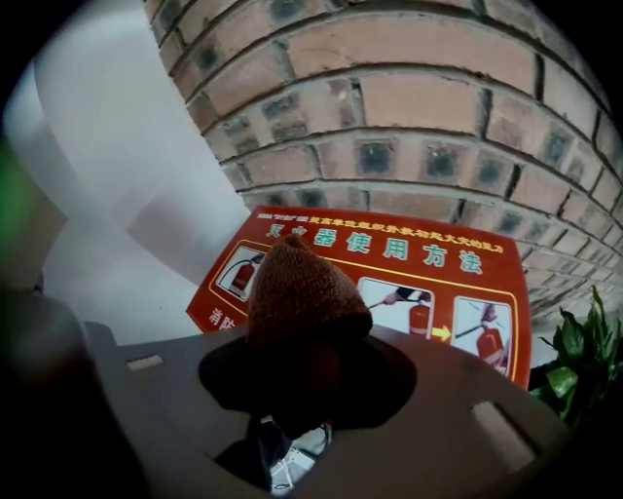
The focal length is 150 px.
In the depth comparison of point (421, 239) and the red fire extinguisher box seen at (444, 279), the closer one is the red fire extinguisher box seen at (444, 279).
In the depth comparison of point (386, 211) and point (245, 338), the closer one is point (245, 338).
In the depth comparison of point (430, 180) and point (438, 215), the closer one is point (430, 180).
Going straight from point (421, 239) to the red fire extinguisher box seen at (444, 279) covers 4.2 cm.
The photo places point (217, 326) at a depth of 13.1 cm.
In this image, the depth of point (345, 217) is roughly 16.3 cm.
